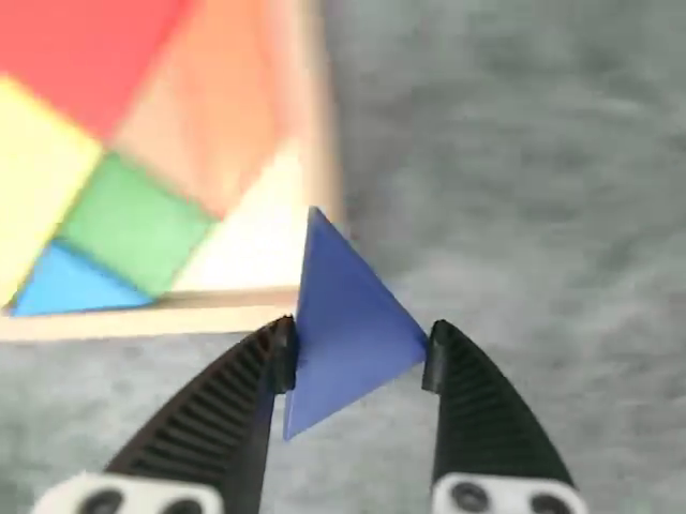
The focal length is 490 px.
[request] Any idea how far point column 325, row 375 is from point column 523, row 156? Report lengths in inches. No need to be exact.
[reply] 3 in
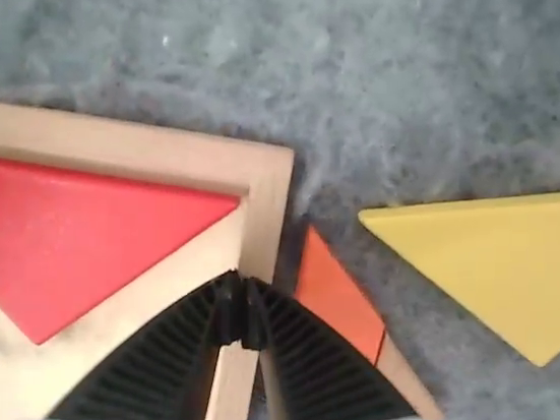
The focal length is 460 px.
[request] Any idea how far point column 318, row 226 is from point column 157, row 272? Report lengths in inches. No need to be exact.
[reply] 2 in
